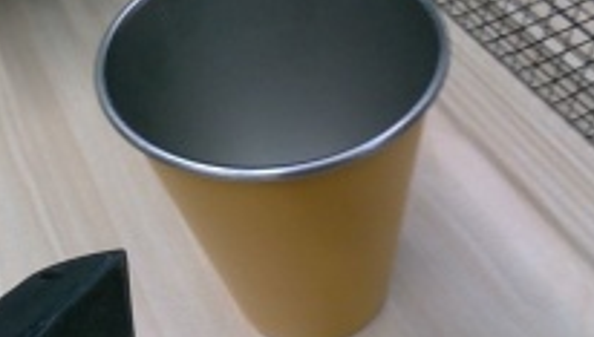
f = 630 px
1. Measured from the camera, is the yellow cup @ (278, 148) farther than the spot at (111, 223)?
no
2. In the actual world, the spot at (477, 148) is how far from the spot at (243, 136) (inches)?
4.5
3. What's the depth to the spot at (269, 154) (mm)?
228
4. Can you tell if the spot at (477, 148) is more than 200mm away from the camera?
yes
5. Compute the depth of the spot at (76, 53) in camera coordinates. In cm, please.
34.4
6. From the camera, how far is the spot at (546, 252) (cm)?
23.8
